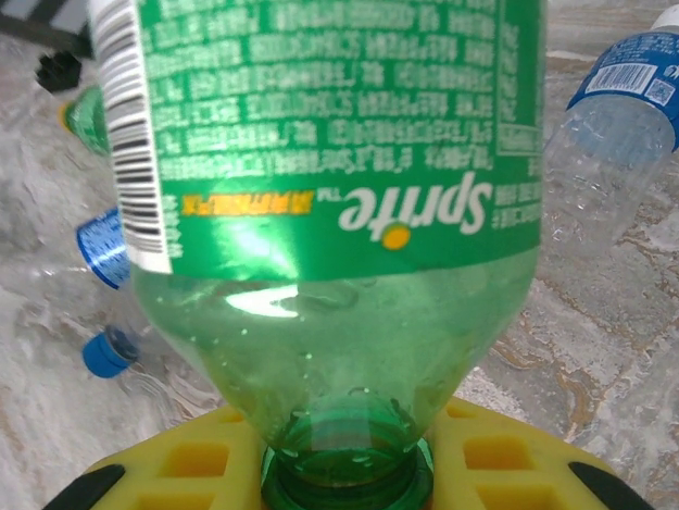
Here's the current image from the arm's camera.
> How far does the camera sit from the spot at (x=618, y=392), in cm? No need to be exact. Spell it out.
Twenty-three centimetres
> How far does the spot at (x=616, y=122) lie from the point of view of this shot, in cm? No need to be exact. Spell it out.
Twenty-three centimetres
> Report the depth value at the spot at (x=248, y=399). [cm] No need to be exact. Spell it out.
Six centimetres
> Please tell me the depth of the spot at (x=135, y=362) as seen from the camera. [cm] No need to be exact. Spell it out.
Thirty-one centimetres
> Say the depth of the spot at (x=118, y=335). [cm] No need to be exact. Spell it out.
Twenty-eight centimetres
> Give me the depth of the spot at (x=284, y=52). [cm] No need to be exact. Spell it out.
Five centimetres
